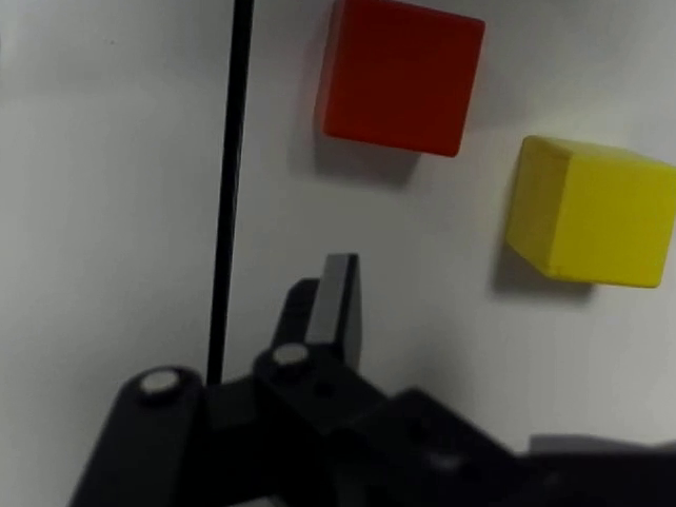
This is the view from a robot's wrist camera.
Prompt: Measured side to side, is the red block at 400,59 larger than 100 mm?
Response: no

